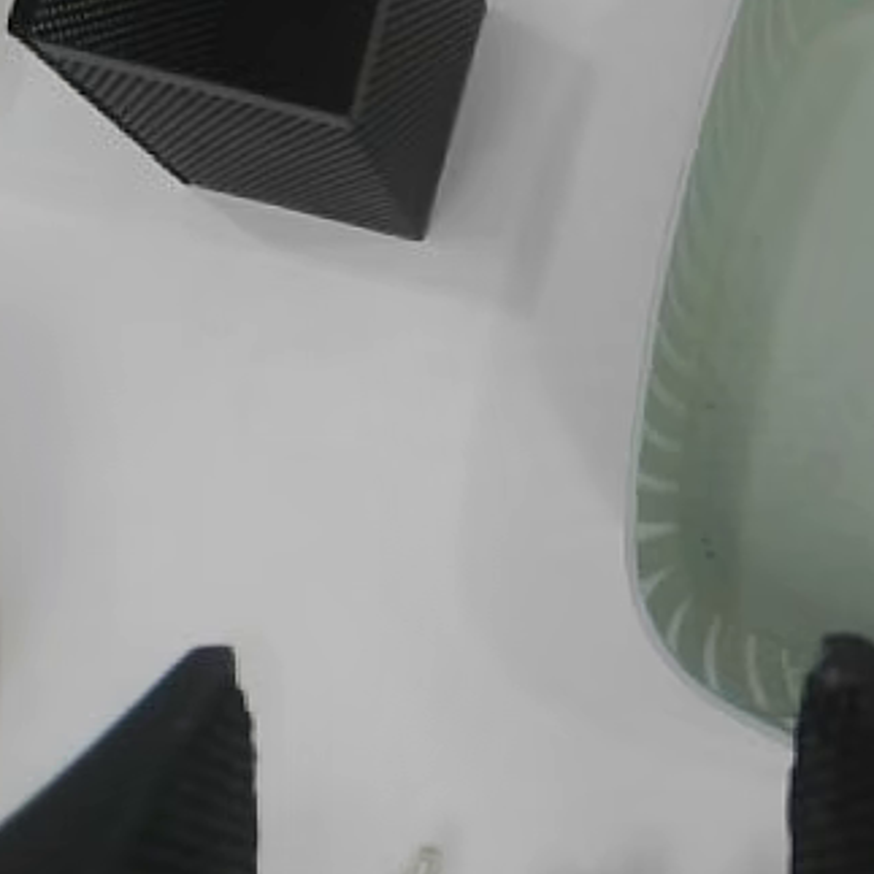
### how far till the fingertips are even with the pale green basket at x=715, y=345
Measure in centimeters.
22.4 centimeters

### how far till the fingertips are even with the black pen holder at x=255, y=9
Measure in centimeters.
28.4 centimeters

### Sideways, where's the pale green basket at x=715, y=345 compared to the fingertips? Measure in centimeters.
right by 5.7 centimeters

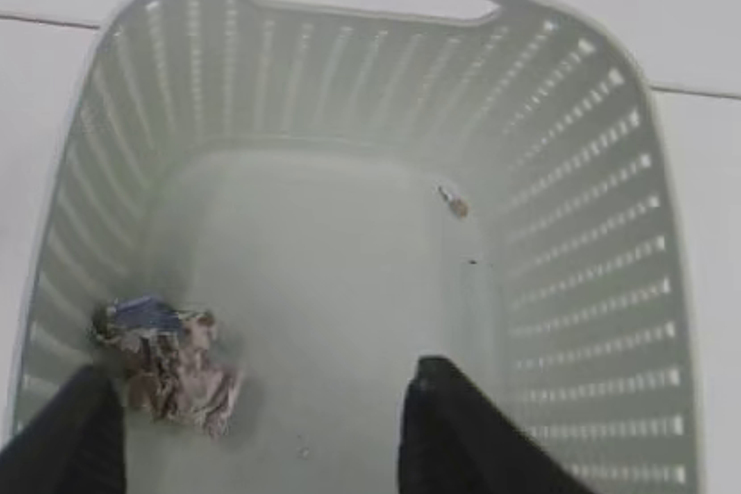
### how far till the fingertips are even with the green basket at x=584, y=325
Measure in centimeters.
11.5 centimeters

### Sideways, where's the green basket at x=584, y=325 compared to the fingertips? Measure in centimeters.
right by 9.6 centimeters

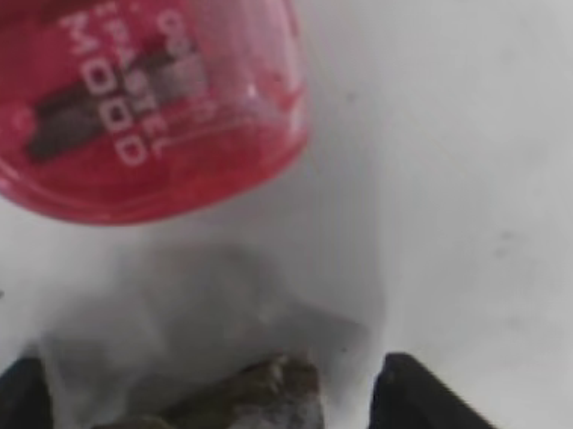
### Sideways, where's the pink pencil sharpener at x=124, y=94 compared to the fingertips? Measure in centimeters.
left by 0.9 centimeters

